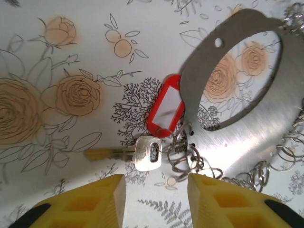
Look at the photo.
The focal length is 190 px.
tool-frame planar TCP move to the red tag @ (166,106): right: 0.7 cm / up: 1.8 cm
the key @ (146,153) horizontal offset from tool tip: left: 0.7 cm
